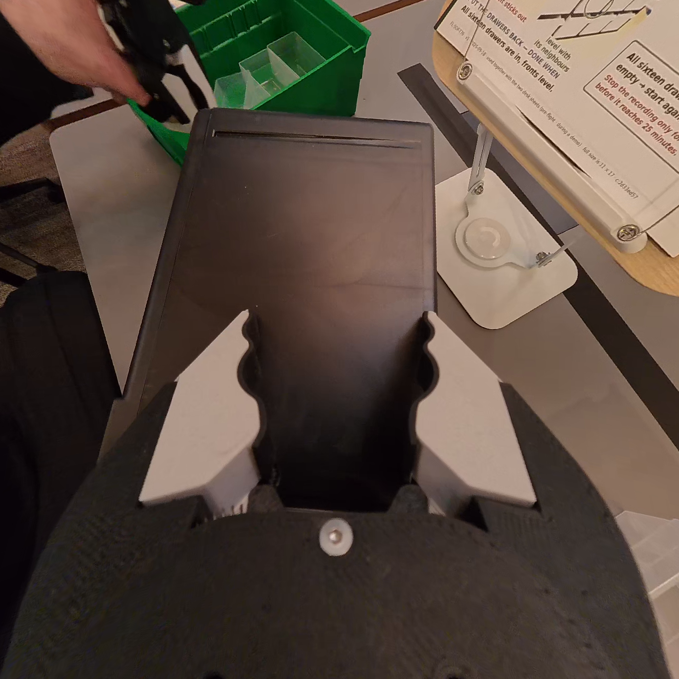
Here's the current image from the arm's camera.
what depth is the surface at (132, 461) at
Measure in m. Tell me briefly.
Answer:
Approximately 0.065 meters.
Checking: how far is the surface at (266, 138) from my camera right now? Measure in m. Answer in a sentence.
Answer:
I'd say 0.182 meters.
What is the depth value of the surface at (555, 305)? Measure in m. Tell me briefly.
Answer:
About 0.380 meters from the camera.
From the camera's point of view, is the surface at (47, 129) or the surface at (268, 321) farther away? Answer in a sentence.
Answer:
The surface at (47, 129) is farther.
